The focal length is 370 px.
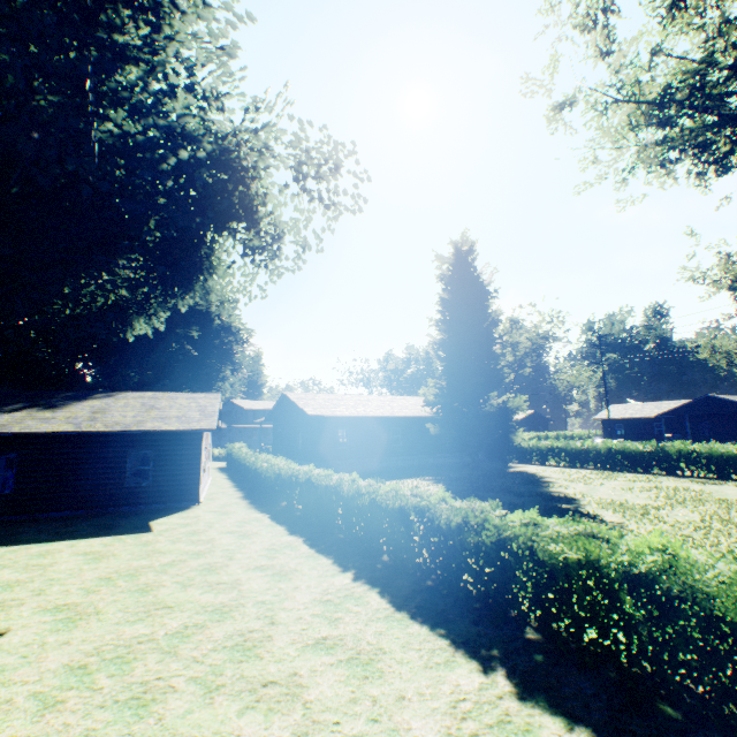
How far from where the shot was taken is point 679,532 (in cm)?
1172

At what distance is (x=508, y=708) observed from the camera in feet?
14.9

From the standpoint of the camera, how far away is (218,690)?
16.3 feet

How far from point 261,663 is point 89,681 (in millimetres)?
2362

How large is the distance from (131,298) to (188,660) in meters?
15.0

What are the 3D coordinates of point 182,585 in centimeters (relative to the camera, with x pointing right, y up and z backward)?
(-423, -493, -838)

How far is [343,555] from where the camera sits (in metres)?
10.2

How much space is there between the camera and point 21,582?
875cm

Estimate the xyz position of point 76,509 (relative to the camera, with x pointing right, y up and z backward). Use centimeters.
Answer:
(-1259, -608, -1589)

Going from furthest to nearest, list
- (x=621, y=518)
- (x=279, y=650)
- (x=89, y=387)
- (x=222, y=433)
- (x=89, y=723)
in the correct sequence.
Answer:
(x=222, y=433) → (x=89, y=387) → (x=621, y=518) → (x=279, y=650) → (x=89, y=723)

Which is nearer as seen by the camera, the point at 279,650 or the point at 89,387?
the point at 279,650

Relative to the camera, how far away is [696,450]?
24.0 m

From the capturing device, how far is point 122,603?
752 cm

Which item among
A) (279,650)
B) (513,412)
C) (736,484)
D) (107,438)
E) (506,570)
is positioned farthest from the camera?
(513,412)

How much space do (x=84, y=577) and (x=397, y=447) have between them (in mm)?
24110

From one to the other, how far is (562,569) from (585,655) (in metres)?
1.09

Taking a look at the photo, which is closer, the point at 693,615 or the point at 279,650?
the point at 693,615

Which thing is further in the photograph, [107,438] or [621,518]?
[107,438]

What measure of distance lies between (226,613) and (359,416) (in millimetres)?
21393

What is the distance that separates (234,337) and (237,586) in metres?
33.1

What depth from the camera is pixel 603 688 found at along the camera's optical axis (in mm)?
4855

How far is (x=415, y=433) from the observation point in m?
32.2

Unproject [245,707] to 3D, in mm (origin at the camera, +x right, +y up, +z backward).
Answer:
(-1542, -4264, -4633)
